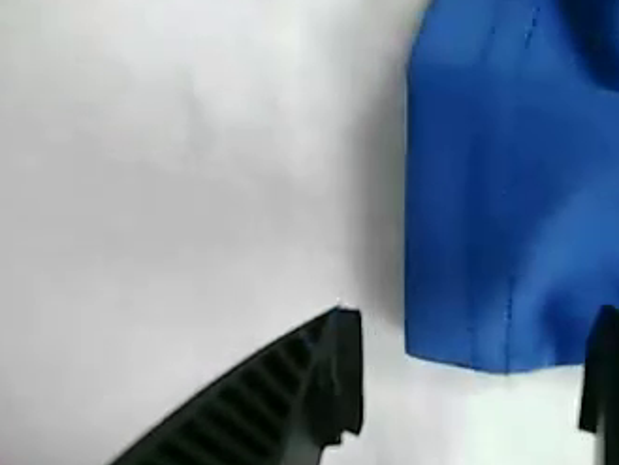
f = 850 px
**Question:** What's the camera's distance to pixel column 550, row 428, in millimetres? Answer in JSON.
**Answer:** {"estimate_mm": 175}

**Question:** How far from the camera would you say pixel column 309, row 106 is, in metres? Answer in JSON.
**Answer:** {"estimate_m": 0.18}

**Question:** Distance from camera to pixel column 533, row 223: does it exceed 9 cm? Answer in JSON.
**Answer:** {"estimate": true}

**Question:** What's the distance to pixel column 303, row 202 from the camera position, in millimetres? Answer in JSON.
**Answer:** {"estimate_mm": 181}

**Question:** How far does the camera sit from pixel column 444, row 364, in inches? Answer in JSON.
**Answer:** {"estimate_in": 7}

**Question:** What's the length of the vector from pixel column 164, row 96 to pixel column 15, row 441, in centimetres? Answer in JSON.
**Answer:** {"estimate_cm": 9}

